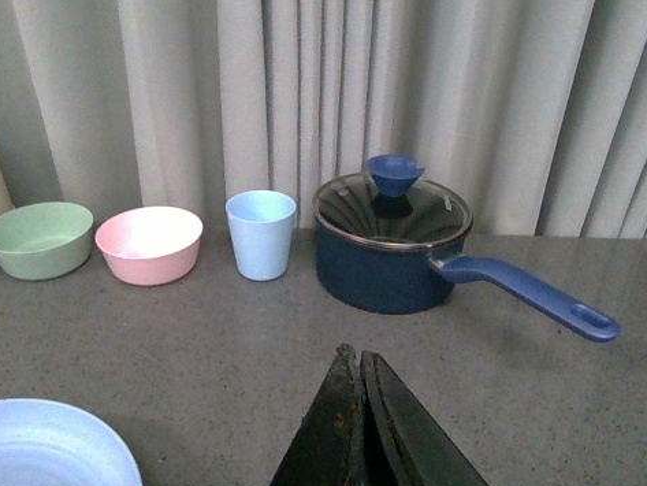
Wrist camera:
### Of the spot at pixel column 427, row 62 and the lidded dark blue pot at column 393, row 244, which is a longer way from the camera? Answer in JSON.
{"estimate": "spot at pixel column 427, row 62"}

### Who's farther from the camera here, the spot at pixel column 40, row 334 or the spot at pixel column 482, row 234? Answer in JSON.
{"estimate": "spot at pixel column 482, row 234"}

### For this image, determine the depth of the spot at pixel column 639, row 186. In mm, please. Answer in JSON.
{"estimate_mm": 698}

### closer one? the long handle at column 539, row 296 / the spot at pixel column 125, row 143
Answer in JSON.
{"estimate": "long handle at column 539, row 296"}

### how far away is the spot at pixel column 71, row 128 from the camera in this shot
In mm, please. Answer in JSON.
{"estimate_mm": 642}

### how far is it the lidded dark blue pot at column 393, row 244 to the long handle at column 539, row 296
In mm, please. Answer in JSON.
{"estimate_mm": 136}

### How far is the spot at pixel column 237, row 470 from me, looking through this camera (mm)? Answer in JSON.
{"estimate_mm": 388}

